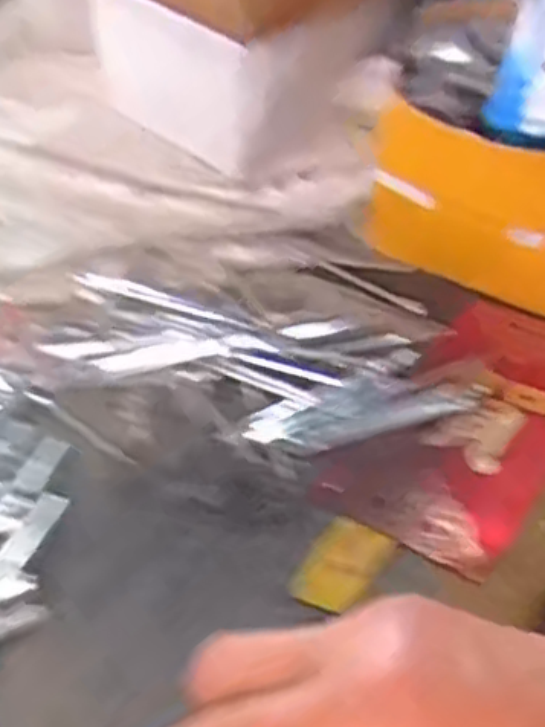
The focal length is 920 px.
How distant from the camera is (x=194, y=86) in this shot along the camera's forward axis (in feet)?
1.903

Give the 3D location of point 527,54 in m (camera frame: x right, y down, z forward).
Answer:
(0.116, -0.138, 0.429)

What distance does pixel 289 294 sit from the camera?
504mm

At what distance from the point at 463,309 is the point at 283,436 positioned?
129 millimetres

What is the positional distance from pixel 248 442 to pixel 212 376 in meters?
0.042

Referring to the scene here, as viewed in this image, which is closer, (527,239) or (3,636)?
(3,636)

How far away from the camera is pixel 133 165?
1.933 feet

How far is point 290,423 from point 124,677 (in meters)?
0.145

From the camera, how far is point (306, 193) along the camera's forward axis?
0.557 metres

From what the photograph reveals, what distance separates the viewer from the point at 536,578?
36.8 centimetres

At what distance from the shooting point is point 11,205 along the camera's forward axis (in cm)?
55.7

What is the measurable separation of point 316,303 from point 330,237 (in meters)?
0.050

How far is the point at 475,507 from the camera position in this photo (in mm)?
393

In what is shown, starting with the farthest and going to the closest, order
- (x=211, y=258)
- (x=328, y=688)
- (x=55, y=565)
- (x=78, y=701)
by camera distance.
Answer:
(x=211, y=258) > (x=55, y=565) > (x=78, y=701) > (x=328, y=688)

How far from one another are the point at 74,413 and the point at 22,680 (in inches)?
5.31

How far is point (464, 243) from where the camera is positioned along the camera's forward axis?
481 millimetres

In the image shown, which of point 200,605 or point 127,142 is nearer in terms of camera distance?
point 200,605

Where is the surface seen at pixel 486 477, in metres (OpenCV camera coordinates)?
(0.096, 0.051, 0.406)

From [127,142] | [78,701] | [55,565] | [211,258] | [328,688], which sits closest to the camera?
[328,688]

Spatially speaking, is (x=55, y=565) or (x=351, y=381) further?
(x=351, y=381)

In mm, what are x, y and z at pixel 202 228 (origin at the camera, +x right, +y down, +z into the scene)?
(-39, -75, 541)

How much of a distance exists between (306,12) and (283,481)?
24.5cm

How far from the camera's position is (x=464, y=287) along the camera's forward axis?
1.643 feet
